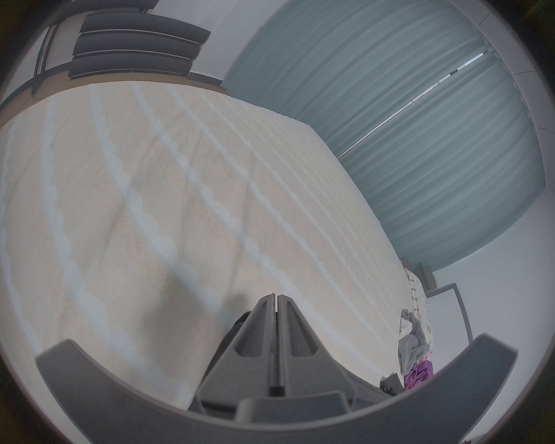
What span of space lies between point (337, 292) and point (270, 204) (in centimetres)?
19.7

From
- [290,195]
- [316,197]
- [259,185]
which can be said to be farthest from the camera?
[316,197]

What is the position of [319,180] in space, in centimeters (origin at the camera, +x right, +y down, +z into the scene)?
(13.7, -13.0, 45.9)

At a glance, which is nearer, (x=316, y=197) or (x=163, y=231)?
(x=163, y=231)

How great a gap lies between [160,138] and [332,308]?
357 mm

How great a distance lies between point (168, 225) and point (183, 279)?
51 millimetres

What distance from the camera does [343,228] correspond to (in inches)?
15.67

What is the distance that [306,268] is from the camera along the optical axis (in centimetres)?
22.0

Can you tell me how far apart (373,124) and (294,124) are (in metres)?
0.851

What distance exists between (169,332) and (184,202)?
0.123 m

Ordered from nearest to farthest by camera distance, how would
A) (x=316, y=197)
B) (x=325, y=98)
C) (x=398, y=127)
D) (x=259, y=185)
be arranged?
(x=259, y=185) < (x=316, y=197) < (x=398, y=127) < (x=325, y=98)

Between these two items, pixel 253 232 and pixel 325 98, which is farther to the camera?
pixel 325 98

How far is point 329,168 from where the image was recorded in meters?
0.656

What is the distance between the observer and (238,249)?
0.161 m

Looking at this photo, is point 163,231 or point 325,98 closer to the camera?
point 163,231

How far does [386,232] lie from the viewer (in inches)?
52.03

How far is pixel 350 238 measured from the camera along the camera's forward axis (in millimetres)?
404

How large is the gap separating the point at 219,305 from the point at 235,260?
47 mm

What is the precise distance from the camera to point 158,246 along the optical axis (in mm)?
108

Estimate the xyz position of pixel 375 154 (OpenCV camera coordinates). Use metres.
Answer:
(0.859, -0.579, 1.094)

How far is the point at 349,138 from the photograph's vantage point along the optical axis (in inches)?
44.79

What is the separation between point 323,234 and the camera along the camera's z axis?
0.303m

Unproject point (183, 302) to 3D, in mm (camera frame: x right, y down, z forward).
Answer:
(-76, 66, 102)
